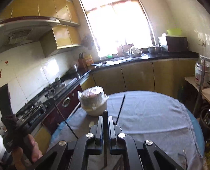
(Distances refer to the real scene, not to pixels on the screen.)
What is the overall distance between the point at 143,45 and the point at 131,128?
1620 mm

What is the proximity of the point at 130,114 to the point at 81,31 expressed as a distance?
177.8 cm

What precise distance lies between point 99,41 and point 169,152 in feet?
6.19

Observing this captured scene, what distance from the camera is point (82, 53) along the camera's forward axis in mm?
1646

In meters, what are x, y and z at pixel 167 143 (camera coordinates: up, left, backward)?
(-0.235, -0.265, -0.236)

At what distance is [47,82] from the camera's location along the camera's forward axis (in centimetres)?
111.5

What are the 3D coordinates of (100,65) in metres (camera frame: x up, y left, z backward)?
(0.290, 0.063, -1.295)

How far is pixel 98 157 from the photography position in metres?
0.29

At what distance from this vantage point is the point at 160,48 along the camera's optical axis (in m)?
1.17

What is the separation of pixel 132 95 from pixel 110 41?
134.0cm

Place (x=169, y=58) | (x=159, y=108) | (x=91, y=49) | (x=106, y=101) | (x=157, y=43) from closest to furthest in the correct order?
1. (x=159, y=108)
2. (x=106, y=101)
3. (x=169, y=58)
4. (x=157, y=43)
5. (x=91, y=49)

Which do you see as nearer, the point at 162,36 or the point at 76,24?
the point at 162,36

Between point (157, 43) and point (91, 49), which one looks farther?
point (91, 49)

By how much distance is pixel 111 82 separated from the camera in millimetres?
1256

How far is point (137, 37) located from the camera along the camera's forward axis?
1.45 m

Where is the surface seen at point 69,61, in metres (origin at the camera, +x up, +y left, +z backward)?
(0.504, 0.724, -1.667)

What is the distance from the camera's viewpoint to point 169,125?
1.030 feet

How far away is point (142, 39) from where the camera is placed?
4.743 feet

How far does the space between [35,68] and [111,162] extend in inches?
52.42

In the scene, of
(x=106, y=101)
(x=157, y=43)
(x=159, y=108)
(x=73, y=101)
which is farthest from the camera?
(x=157, y=43)

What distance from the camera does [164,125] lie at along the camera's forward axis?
0.33m

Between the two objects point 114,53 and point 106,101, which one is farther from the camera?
point 114,53

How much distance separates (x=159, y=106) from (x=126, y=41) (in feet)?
4.78
